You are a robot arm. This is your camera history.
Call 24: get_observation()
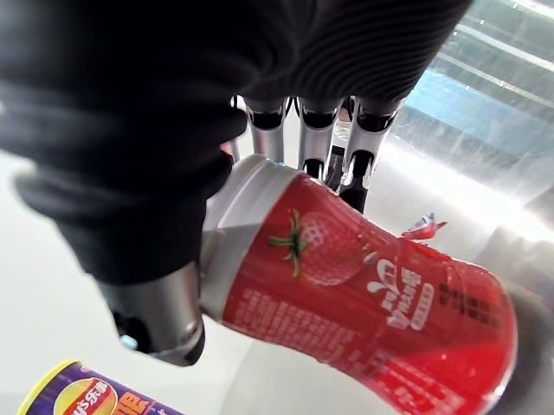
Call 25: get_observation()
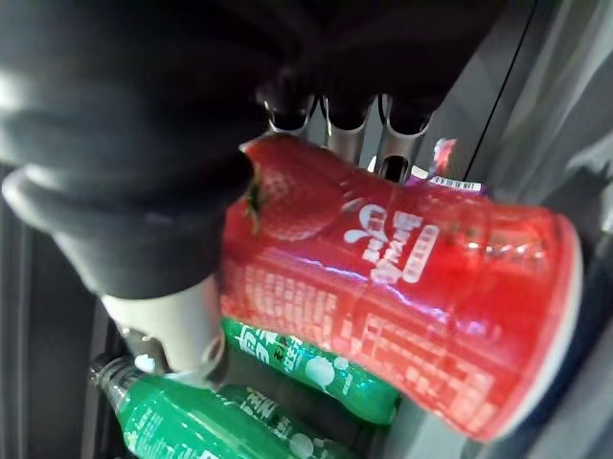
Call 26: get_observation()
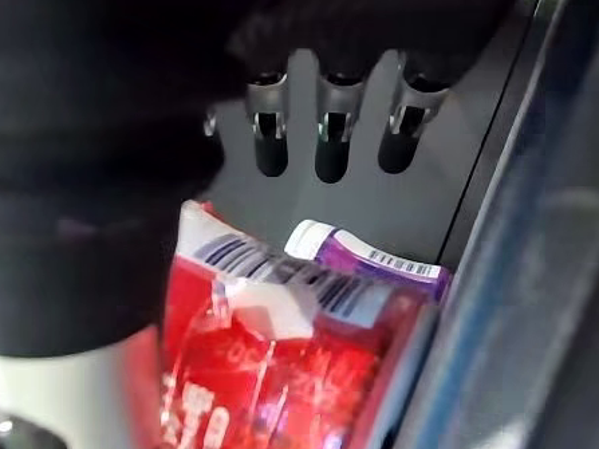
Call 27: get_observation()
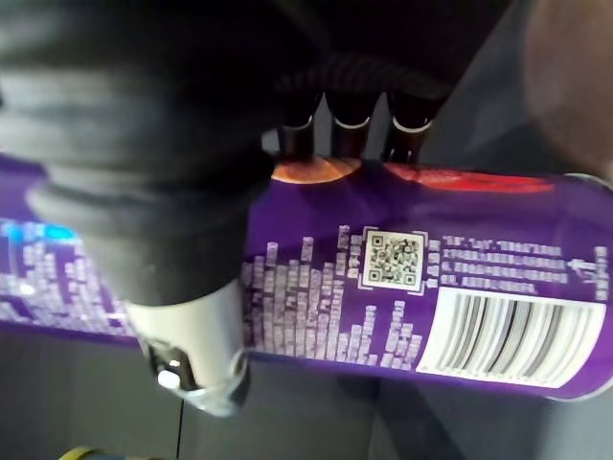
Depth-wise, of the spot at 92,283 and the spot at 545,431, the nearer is the spot at 92,283.
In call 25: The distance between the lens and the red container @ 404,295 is 0.077 m.
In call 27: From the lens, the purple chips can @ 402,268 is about 0.078 m away.
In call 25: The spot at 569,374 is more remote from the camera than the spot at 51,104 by 0.041 m.
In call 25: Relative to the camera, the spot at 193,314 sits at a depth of 0.071 m.
